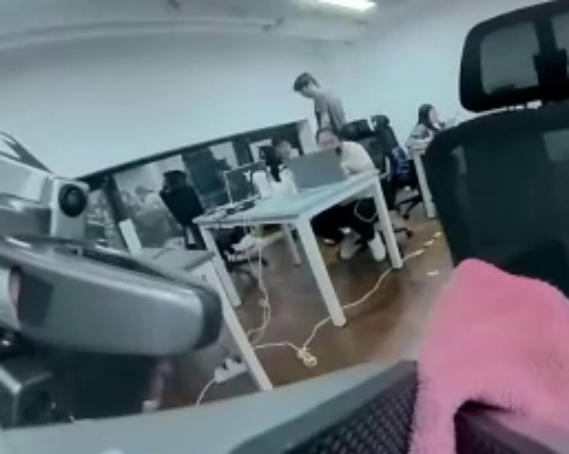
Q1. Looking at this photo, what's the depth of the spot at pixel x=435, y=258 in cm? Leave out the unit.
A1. 231

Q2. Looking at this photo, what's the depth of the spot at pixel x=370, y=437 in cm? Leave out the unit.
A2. 8

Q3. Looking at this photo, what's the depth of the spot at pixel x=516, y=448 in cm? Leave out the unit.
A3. 6

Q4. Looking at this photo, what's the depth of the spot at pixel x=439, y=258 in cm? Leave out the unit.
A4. 229

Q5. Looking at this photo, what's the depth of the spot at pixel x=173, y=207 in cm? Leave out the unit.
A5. 315

